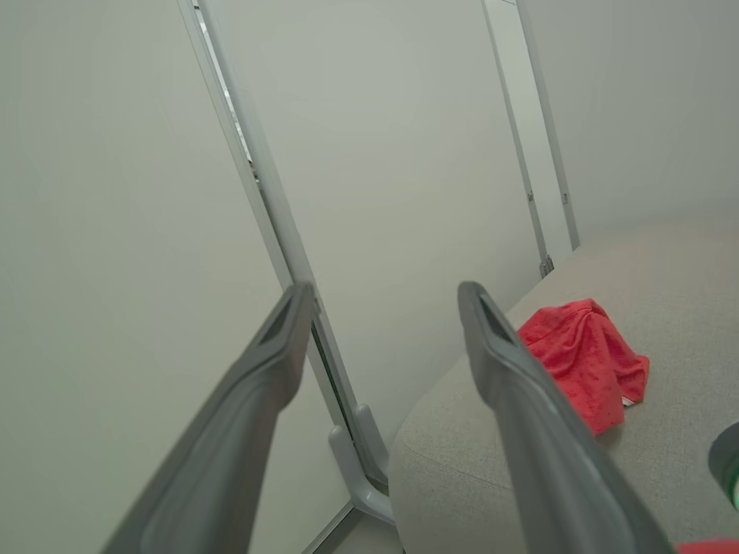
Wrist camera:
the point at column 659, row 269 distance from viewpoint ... 0.669 m
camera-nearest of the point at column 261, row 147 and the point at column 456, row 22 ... the point at column 261, row 147
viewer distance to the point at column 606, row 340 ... 0.406 m
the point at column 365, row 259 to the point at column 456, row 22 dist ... 0.858 m
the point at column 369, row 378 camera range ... 0.869 m
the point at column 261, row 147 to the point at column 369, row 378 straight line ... 0.539 m
